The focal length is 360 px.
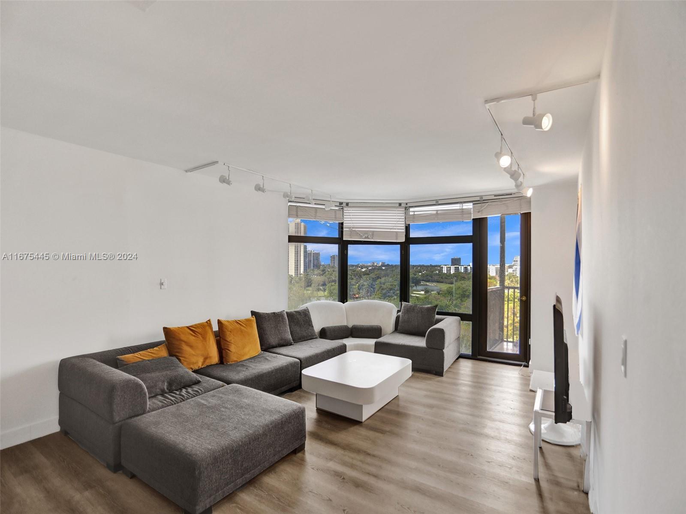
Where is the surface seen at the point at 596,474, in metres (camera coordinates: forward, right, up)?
(2.07, 1.47, -1.26)

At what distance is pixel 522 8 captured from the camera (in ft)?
4.79

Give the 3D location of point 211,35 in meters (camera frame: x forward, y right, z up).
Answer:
(1.68, -0.62, 1.04)

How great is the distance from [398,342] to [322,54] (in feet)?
13.3

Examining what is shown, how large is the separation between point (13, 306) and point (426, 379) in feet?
14.1

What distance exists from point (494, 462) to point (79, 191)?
4.17 metres

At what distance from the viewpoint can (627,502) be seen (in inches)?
47.1

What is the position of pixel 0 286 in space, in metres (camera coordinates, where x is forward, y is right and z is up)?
(2.79, -2.67, -0.23)

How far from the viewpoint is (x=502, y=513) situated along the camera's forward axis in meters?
2.14

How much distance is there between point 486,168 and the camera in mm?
4012

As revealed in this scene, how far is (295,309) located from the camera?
5.79 m

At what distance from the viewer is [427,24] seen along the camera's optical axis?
1564mm

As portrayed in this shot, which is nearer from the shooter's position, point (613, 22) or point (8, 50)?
point (613, 22)

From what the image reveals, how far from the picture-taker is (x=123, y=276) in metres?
3.54

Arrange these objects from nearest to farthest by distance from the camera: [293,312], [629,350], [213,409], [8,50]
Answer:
1. [629,350]
2. [8,50]
3. [213,409]
4. [293,312]

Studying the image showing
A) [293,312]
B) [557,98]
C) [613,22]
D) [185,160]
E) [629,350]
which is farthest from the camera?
[293,312]

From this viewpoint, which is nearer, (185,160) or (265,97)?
(265,97)

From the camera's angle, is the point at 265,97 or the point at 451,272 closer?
the point at 265,97

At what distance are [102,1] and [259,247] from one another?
374 cm

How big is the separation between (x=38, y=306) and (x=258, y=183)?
8.56 ft

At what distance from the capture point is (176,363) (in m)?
3.30

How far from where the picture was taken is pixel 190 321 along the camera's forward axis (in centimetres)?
417

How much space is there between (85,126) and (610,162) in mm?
3499
